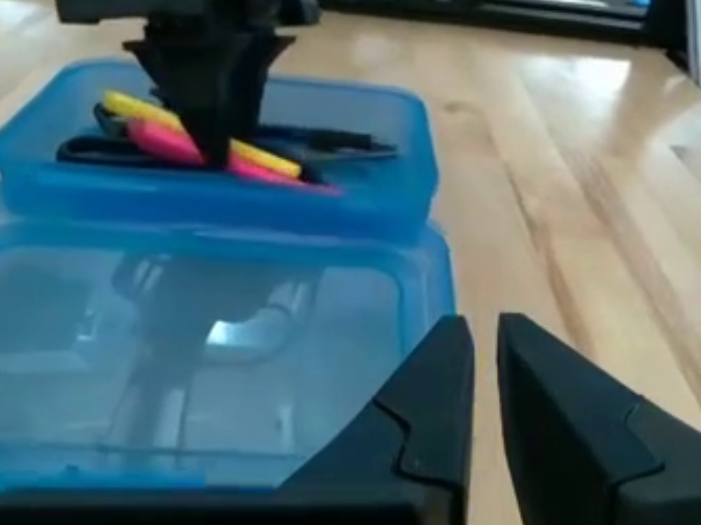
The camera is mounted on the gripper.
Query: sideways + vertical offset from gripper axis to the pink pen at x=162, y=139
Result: left: 14.7 cm, down: 3.1 cm
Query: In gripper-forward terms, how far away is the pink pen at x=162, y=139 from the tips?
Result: 26.4 cm
